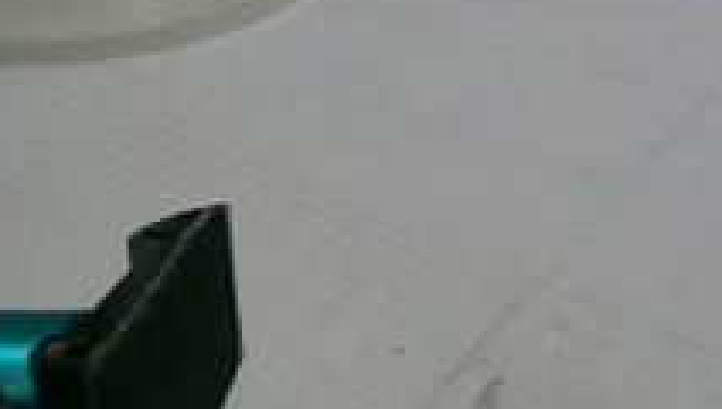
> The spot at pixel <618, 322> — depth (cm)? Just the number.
17.7
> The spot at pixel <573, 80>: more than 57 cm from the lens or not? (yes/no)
No
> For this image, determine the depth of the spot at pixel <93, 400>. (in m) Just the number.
0.067
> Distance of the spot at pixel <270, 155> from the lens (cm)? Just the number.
26.3
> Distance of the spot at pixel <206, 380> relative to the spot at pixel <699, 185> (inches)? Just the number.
7.1
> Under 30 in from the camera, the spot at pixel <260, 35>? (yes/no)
Yes
